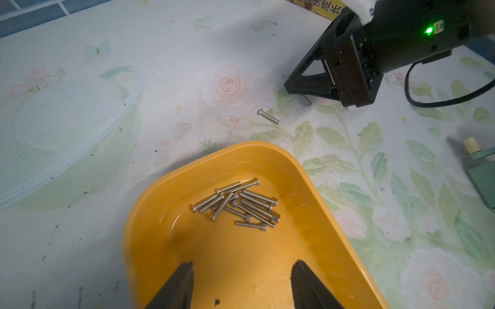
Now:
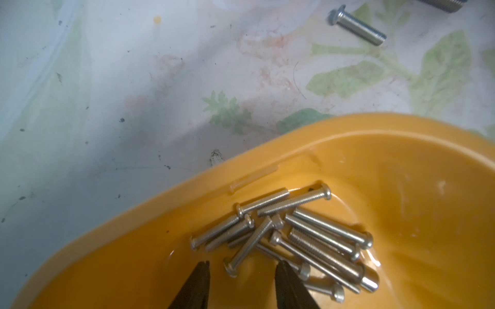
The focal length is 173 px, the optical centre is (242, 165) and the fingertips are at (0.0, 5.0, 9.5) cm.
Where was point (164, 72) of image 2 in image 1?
[180, 130]
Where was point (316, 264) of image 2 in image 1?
[253, 214]
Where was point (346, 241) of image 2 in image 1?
[266, 203]
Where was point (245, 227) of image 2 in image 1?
[220, 199]
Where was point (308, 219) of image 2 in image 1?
[250, 194]
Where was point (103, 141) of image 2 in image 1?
[143, 161]
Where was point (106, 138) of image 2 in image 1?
[145, 160]
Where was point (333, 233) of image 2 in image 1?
[261, 200]
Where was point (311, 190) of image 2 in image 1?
[251, 181]
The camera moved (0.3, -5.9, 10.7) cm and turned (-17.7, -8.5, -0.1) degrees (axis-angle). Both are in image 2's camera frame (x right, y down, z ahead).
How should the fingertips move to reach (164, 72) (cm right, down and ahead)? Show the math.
In image 1: (180, 130)
Lens distortion: small
With the camera's turn undone = (180, 130) rotated by (17.7, 8.5, 0.1) degrees = (202, 71)
Parallax in x = 202 - 164 = 38 px
Pixels from centre = 202 - 242 = -40 px
Depth = (focal length * move right - pixels from centre * move ahead) / parallax = (173 * 0.3 - (-40) * 10.7) / 38 = (51.9 - (-428)) / 38 = 479.9 / 38 = 12.6 cm
Right of the camera: about -5.6 cm
Down from the camera: about -6.3 cm
Offset = (right, down, depth) - fingertips = (-5.6, -6.3, 12.6) - (0.0, 5.0, 9.5) = (-5.6, -11.3, 3.1) cm
Between the fingers? no
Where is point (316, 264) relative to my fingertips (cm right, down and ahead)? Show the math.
In image 1: (253, 214)
Lens distortion: small
With the camera's turn undone = (253, 214) rotated by (17.7, 8.5, 0.1) degrees = (278, 160)
Parallax in y = 160 - 264 = -104 px
Pixels from centre = 160 - 165 = -5 px
Depth = (focal length * move down - pixels from centre * move ahead) / parallax = (173 * (-5.9) - (-5) * 10.7) / (-104) = (-1020.7 - (-53.5)) / (-104) = -967.2 / (-104) = 9.3 cm
Right of the camera: about 4.0 cm
Down from the camera: about 5.0 cm
Offset = (right, down, depth) - fingertips = (4.0, 5.0, 9.3) - (0.0, 5.0, 9.5) = (4.0, 0.0, -0.2) cm
Between the fingers? maybe
